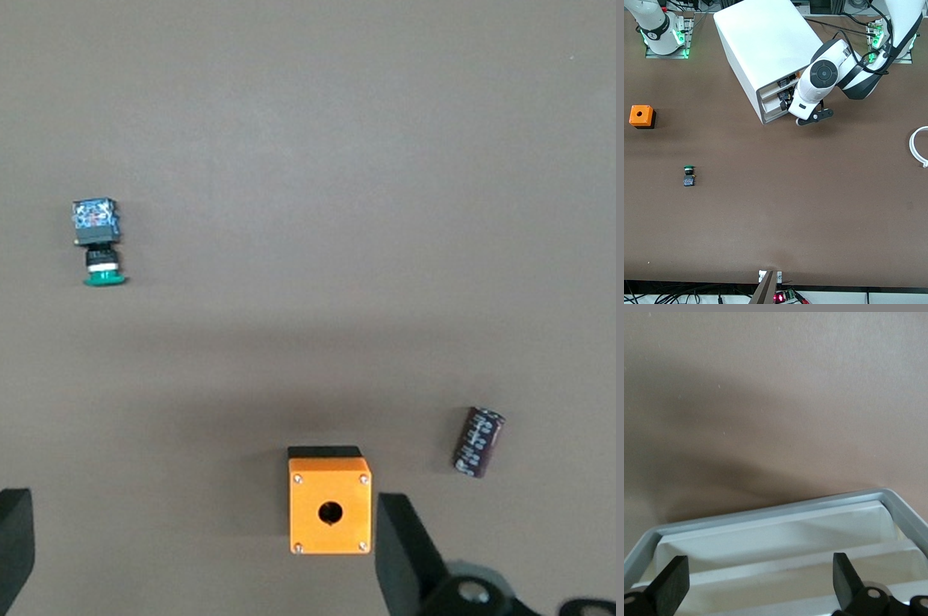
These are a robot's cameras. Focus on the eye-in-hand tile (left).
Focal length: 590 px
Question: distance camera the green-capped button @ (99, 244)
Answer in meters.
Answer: about 0.520 m

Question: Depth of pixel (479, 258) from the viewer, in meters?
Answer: about 0.572 m

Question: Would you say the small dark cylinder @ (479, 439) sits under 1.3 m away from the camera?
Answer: yes

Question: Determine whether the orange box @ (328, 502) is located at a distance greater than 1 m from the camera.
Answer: no

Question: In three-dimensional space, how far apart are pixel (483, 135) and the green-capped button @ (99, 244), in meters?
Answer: about 0.369 m

